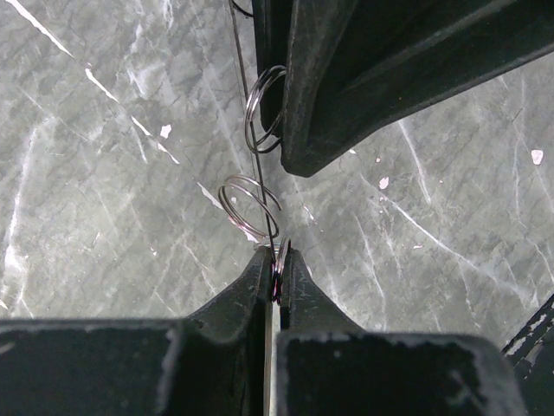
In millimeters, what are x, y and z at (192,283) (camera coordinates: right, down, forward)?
(-52, 47, 236)

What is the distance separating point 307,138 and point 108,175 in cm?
18.0

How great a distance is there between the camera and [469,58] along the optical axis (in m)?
0.086

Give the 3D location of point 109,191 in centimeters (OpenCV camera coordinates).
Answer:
(-10.3, -1.0, 23.7)

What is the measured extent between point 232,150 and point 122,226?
8.3 cm

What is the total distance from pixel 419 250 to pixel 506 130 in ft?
0.327

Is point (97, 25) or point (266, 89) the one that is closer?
point (266, 89)

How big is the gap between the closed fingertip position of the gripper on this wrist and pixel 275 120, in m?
0.058

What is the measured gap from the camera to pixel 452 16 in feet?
0.238

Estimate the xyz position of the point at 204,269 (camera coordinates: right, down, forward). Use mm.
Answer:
(-45, 38, 236)

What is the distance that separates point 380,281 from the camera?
0.236 meters

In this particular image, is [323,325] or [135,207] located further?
[135,207]

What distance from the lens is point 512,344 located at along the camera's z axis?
0.236 metres

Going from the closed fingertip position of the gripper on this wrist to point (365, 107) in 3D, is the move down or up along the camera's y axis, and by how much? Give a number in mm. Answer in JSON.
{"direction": "up", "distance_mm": 44}

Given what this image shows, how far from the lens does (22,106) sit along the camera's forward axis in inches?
9.38

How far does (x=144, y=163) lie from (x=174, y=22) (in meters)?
0.091

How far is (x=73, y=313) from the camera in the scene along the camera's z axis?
0.235 metres

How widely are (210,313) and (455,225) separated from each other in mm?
203

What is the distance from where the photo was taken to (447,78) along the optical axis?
0.293ft

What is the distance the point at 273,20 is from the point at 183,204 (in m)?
0.165

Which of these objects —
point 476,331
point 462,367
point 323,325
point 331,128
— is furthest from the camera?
point 476,331

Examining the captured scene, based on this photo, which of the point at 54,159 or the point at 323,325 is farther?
the point at 54,159

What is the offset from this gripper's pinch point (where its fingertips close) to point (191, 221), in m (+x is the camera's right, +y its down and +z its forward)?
(-0.055, -0.010, 0.087)

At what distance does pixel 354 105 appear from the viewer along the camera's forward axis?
0.092 meters

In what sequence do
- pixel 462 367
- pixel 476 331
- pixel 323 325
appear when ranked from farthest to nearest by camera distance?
pixel 476 331 > pixel 323 325 > pixel 462 367

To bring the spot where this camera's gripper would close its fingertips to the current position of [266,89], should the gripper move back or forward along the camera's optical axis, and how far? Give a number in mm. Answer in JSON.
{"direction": "back", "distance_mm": 44}

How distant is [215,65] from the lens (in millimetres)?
240
